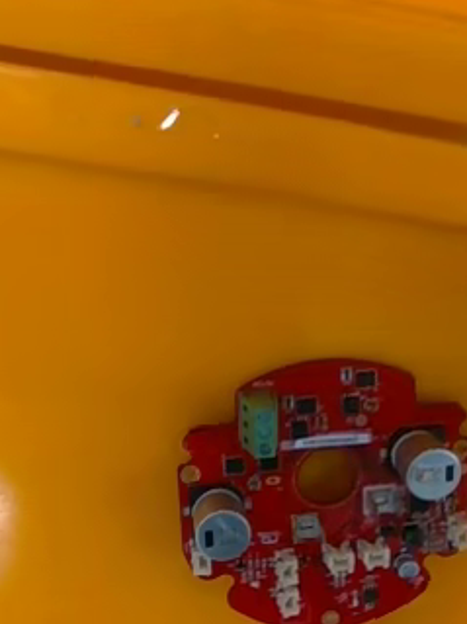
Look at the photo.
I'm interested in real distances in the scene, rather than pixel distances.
Prompt: How distant is the spot at pixel x=149, y=521 from the spot at pixel x=143, y=445?
Response: 2.9 cm

Prompt: Next, the distance between the spot at pixel x=194, y=38 and the spot at pixel x=59, y=493.
Response: 15.8 cm

Prompt: Who's closer to the camera, the spot at pixel x=194, y=38 or the spot at pixel x=149, y=521?
Response: the spot at pixel x=194, y=38

Prompt: Estimate depth: the spot at pixel x=190, y=621.
Response: 26.6 cm

